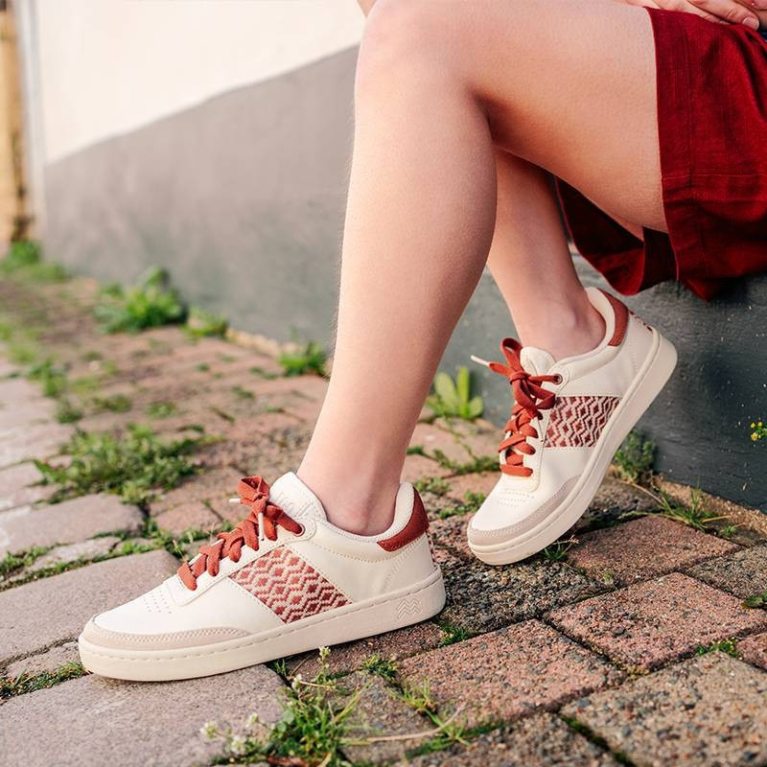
The physical length of the white rubber sole at (273, 640) comes to roughly twenty-seven centimetres.
The distance from the camera to the white rubber sole at (273, 640) is one hundred eight centimetres.
Judging by eye, the brick paver at (509, 672) is one hundred three centimetres from the camera.
